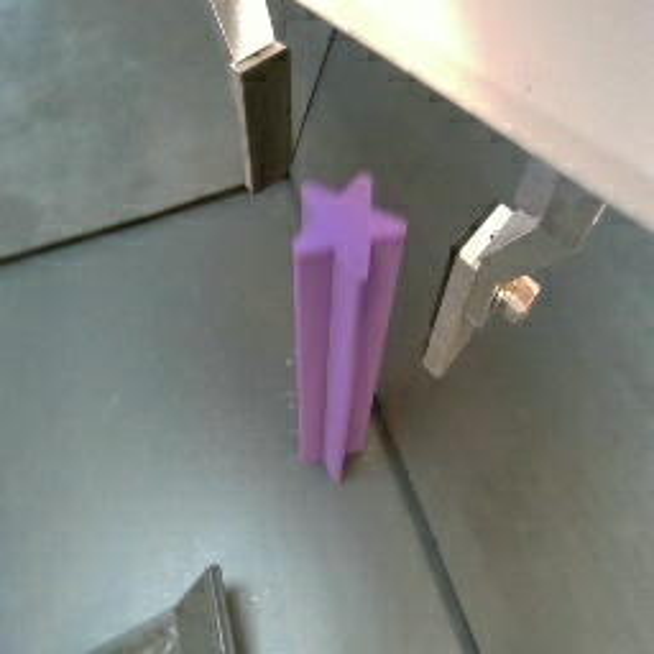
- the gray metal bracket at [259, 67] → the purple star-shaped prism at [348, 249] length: 5 centimetres.
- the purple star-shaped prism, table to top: 15 centimetres.
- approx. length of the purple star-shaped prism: 15 centimetres.
